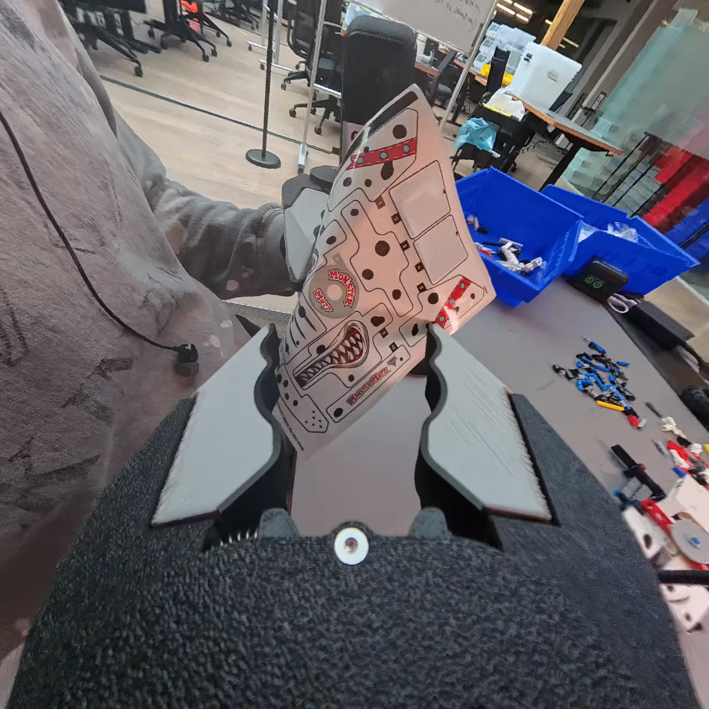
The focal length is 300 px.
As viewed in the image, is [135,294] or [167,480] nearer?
[167,480]

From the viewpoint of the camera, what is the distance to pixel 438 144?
116mm

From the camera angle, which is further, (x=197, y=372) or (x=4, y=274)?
(x=197, y=372)

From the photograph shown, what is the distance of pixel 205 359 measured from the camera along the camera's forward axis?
0.220 m

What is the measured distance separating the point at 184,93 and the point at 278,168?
4.413 ft

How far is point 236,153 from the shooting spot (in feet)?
6.984

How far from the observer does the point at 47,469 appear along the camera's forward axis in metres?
0.127

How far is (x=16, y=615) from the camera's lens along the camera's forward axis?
0.133 m

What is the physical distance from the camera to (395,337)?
137mm

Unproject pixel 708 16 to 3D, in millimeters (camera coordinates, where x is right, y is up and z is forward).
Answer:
(4229, 4048, 3558)

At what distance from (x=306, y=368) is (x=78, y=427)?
0.109 metres

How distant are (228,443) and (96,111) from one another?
226mm

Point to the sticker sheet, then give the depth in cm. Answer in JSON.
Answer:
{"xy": [383, 268], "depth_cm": 12.9}

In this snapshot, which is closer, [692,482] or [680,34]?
[692,482]

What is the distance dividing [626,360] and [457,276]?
538 mm

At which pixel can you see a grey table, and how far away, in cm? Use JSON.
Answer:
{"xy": [537, 345], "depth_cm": 44.3}

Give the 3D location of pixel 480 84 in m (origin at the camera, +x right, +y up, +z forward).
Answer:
(1.753, 3.770, 4.146)

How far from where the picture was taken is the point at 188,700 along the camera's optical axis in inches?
1.45

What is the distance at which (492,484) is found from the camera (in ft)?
0.216
